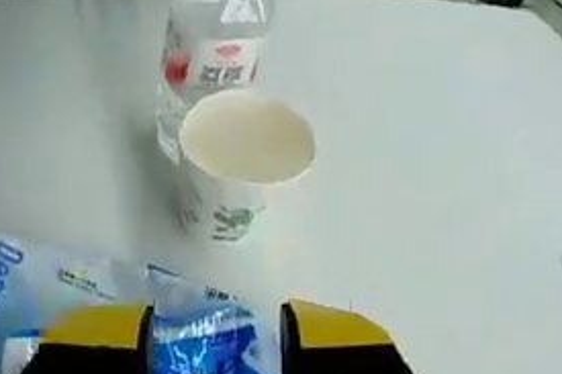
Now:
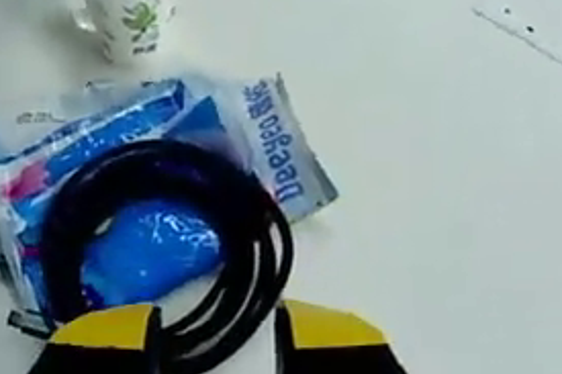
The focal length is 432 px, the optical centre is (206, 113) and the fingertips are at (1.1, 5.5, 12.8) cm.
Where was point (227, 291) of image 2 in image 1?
out of view
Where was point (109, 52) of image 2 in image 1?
[187, 222]
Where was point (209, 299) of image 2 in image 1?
out of view
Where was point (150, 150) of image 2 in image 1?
out of view
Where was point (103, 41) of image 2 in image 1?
[183, 210]
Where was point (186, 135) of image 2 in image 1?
out of view
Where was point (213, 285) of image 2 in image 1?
out of view
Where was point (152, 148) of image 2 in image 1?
out of view
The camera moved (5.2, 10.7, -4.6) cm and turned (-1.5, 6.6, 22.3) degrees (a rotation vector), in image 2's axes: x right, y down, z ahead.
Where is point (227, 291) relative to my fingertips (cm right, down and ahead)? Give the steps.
Match in image 1: out of view, so can't triangulate
Depth by eye ≈ 16.9 cm
Right of the camera ≈ 0.9 cm
Down from the camera ≈ 7.4 cm
From the fingertips = (right, down, depth) − fingertips = (0.9, 7.4, 16.9) − (1.1, 5.5, 12.8) = (-0.2, 1.9, 4.1) cm
Between the fingers? no
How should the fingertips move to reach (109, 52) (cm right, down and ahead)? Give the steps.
Match in image 1: (187, 222)
Lens distortion: small
Without the rotation = (187, 222) rotated by (1.5, -6.6, -22.3) degrees = (179, 220)
Shift in y = 220 − 52 = 168 px
Pixels from centre = 220 − 113 = 107 px
Depth = (focal length × move down − pixels from centre × move ahead) / shift = (432 × 10.7 − 107 × (-4.6)) / 168 = (4622.4 − (-492.2)) / 168 = 5114.6 / 168 = 30.4 cm
Right of the camera ≈ -7.0 cm
Down from the camera ≈ -4.4 cm
From the fingertips = (right, down, depth) − fingertips = (-7.0, -4.4, 30.4) − (1.1, 5.5, 12.8) = (-8.1, -9.9, 17.6) cm
Between the fingers? no
